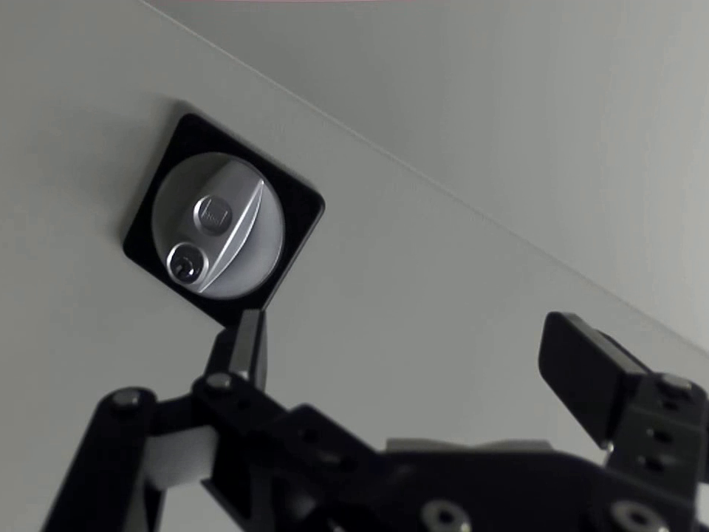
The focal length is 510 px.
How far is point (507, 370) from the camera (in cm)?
24.1
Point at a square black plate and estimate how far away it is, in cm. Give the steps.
Location: (199, 137)
Opposite edges: (150, 182), (288, 269)
Size in pixels = sqrt((288 - 150)^2 + (269 - 182)^2) = 163 px
Real size ≈ 8.4 cm
Depth = focal length * real size / size in pixels = 510 * 8.4 / 163 = 26.3 cm
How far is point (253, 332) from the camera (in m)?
0.143
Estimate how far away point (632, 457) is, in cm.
8.5
